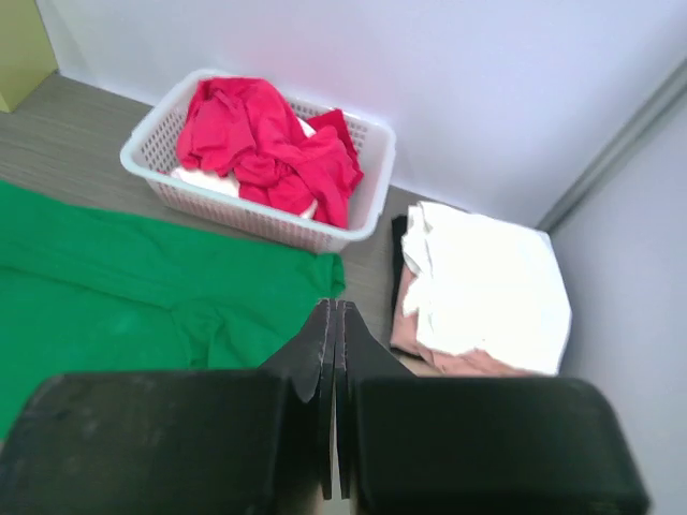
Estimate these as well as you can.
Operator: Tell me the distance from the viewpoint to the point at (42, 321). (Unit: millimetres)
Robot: ~493 millimetres
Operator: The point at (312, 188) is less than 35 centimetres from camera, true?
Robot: no
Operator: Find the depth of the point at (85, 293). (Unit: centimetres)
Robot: ~52.2 centimetres
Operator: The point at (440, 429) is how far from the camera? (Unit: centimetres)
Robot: ~3.1 centimetres
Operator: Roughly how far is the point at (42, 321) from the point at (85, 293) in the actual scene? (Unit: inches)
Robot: ~2.1 inches
